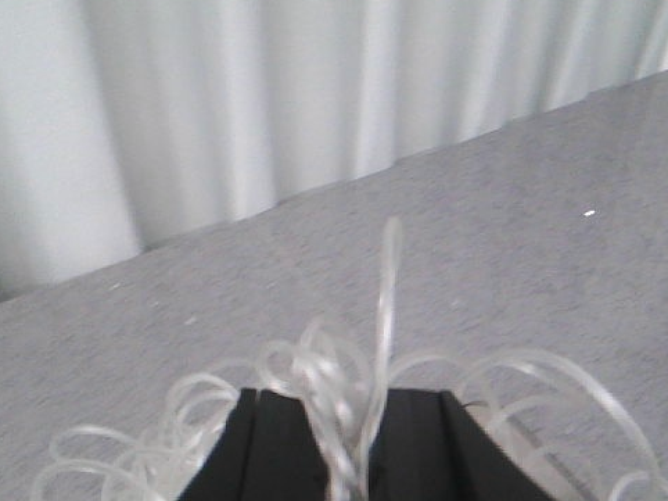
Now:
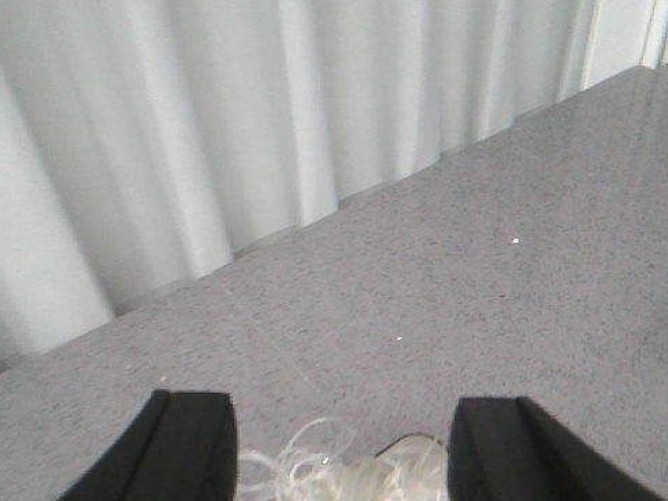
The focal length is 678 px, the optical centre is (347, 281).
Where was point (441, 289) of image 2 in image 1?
[505, 255]
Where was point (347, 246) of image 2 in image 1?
[400, 203]
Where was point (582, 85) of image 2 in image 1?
[662, 66]
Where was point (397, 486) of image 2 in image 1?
hidden
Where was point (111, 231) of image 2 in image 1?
[147, 154]
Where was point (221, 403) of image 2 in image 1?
on the gripper
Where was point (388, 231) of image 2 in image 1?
[446, 191]
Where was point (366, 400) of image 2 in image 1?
[418, 364]
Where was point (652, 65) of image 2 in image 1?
out of view
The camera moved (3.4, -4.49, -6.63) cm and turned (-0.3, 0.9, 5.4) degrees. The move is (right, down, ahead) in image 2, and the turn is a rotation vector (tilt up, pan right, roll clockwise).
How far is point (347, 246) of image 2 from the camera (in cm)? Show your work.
Same point in image 1: (400, 203)
Lens distortion: small
Without the rotation = (400, 203) rotated by (0.3, -0.9, -5.4) degrees = (382, 195)
Disparity in y = 195 - 246 = -51 px
Pixels from centre = 195 - 281 = -86 px
Depth = (focal length · move down - pixels from centre · move ahead) / disparity = (678 · (-4.49) - (-86) · (-6.63)) / (-51) = (-3044.22 - 570.18) / (-51) = -3614.4 / (-51) = 70.9 cm
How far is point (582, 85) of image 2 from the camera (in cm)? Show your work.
Same point in image 1: (662, 66)
Lens distortion: small
Without the rotation = (662, 66) rotated by (0.3, -0.9, -5.4) degrees = (628, 36)
Disparity in y = 36 - 85 = -49 px
Pixels from centre = 36 - 281 = -245 px
Depth = (focal length · move down - pixels from centre · move ahead) / disparity = (678 · (-4.49) - (-245) · (-6.63)) / (-49) = (-3044.22 - 1624.35) / (-49) = -4668.57 / (-49) = 95.3 cm
